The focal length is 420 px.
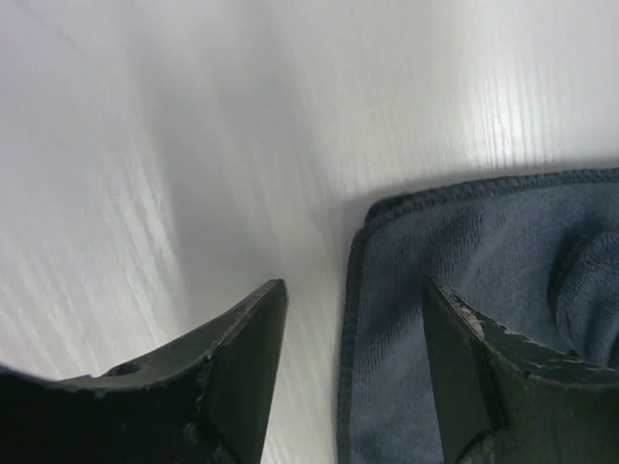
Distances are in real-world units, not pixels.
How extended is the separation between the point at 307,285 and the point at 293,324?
0.016m

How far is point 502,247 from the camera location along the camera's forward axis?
15.5 cm

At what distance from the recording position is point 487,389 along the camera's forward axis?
0.071 m

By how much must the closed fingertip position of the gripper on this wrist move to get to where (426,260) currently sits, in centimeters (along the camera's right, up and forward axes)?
(2.8, 0.8, 0.4)

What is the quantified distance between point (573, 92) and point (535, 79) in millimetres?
18

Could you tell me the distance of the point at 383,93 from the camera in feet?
0.453

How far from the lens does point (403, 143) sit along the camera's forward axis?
144 millimetres

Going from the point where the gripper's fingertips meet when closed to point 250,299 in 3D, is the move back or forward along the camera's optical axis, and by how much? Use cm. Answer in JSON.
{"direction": "back", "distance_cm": 2.6}

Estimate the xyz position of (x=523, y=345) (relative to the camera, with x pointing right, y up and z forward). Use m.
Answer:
(0.044, -0.023, 0.081)

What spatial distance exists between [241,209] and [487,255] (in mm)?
93

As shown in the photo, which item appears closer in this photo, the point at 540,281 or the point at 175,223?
the point at 175,223

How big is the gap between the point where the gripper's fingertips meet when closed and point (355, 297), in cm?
0.7

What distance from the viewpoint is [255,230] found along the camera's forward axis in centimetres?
14.5

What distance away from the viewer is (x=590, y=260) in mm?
151

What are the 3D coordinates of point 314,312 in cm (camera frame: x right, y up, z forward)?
(0.2, -3.0, 15.7)

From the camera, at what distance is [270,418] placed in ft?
0.547

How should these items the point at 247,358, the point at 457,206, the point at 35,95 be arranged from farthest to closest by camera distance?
the point at 457,206 → the point at 35,95 → the point at 247,358

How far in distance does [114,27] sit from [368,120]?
0.257 feet

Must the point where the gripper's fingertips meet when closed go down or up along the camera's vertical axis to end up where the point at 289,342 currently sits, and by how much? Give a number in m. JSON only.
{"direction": "down", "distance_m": 0.023}

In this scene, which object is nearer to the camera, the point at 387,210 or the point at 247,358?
the point at 247,358

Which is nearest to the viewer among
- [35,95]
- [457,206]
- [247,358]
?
[247,358]

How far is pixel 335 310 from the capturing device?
158 mm

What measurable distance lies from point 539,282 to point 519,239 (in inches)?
0.95

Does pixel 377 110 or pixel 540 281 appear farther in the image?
pixel 540 281

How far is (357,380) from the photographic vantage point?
16.3 centimetres

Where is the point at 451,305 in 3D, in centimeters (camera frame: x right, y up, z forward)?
(3.7, -2.0, 10.7)

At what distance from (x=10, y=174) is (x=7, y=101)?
2.0 centimetres
